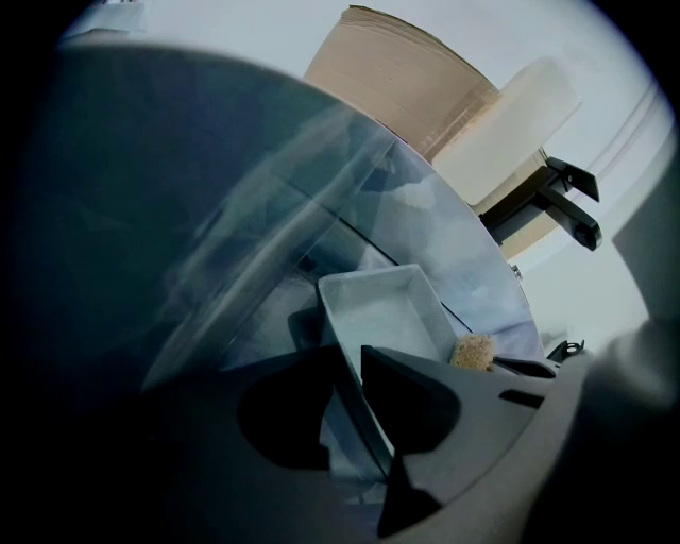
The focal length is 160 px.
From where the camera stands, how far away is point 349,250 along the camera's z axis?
0.212m

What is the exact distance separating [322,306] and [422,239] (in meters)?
0.169

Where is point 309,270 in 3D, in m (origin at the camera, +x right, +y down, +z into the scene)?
(-0.035, 0.000, 0.163)

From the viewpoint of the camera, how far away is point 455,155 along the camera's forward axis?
4.99 inches

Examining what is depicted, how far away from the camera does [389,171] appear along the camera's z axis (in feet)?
0.542

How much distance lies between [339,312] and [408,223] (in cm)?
14.7

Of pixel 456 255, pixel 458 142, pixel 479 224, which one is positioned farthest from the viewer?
pixel 456 255

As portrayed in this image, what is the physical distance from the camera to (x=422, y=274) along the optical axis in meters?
0.202

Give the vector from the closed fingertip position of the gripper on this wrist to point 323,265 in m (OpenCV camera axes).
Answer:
(-0.030, -0.060, 0.066)

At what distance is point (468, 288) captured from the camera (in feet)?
0.732

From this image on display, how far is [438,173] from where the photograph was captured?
0.146m

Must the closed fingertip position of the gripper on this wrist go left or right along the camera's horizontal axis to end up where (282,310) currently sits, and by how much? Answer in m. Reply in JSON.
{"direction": "left", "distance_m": 0.060}

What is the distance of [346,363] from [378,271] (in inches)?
3.40

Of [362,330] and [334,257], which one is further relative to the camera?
[334,257]

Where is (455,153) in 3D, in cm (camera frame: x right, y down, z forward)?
(11.8, -12.4, 12.6)

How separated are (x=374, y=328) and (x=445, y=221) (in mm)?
156

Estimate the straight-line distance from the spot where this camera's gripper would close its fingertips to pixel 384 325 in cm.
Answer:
6.6

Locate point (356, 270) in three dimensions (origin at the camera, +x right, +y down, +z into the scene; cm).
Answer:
(1.7, 0.0, 20.0)

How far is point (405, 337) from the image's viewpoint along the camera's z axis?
0.172 meters

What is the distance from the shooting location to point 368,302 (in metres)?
0.167

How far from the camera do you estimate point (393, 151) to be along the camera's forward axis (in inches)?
5.85

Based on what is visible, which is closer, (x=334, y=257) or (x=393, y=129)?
(x=334, y=257)

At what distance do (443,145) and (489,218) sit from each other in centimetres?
14.9

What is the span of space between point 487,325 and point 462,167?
1.011 ft

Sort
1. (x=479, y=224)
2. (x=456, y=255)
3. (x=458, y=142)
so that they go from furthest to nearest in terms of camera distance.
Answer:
(x=456, y=255) → (x=479, y=224) → (x=458, y=142)

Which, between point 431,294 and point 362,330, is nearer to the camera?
point 362,330
